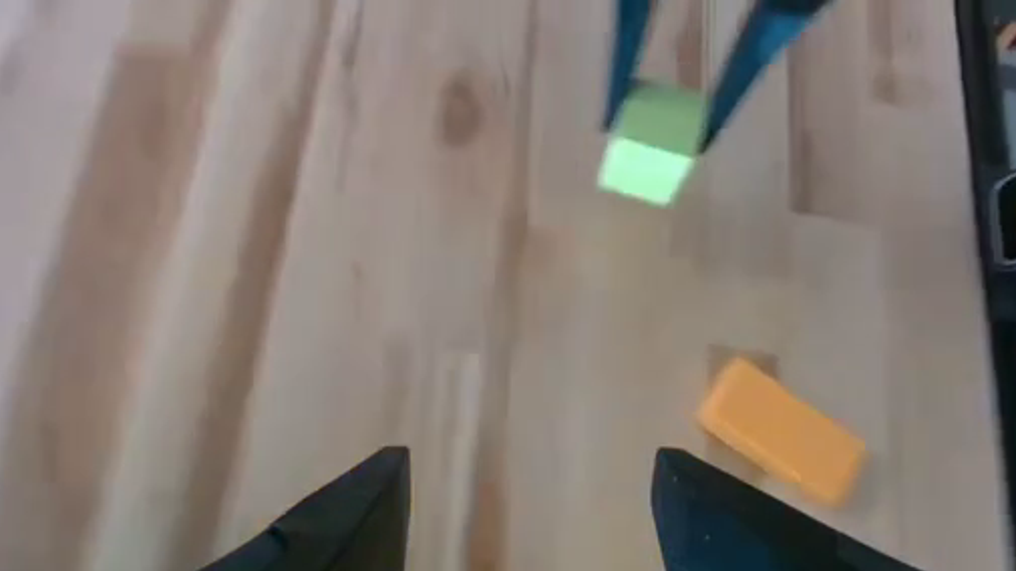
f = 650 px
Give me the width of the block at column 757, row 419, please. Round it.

Roughly 3 centimetres

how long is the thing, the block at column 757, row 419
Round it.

Roughly 7 centimetres

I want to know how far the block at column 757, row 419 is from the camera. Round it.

Roughly 26 centimetres

